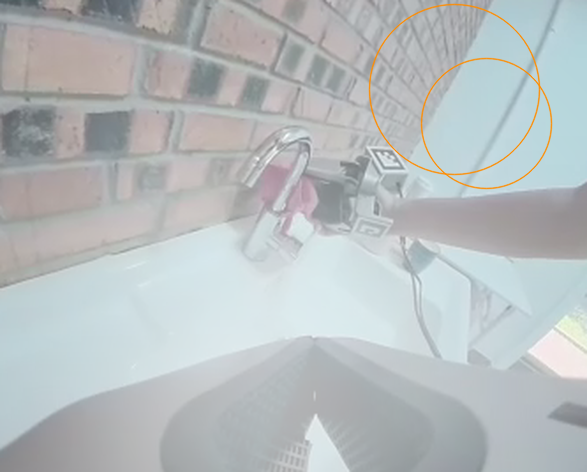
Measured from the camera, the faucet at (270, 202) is 43.6 centimeters away.
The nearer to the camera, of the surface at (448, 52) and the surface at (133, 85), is the surface at (133, 85).
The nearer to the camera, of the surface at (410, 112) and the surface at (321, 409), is the surface at (321, 409).
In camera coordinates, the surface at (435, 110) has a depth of 128.7 centimeters.
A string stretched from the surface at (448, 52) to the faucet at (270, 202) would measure 106.2 centimeters.
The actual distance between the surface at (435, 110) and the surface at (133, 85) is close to 155.3 centimeters.
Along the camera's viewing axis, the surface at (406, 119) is 95.1 centimeters out.
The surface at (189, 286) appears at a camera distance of 39.1 centimeters.
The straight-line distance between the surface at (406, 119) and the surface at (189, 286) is 99.3 centimeters.
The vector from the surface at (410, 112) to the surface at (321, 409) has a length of 108.9 centimeters.
